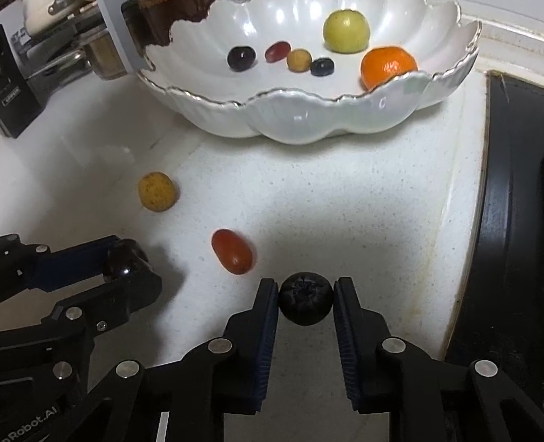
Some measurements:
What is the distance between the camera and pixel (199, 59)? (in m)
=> 0.278 meters.
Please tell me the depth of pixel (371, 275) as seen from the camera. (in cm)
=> 14.7 centimeters.
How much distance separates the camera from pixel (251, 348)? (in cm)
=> 8.3 centimeters.
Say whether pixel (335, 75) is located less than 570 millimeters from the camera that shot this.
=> Yes.
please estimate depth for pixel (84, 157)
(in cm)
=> 28.1 centimeters.
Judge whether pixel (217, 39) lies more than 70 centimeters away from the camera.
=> No.
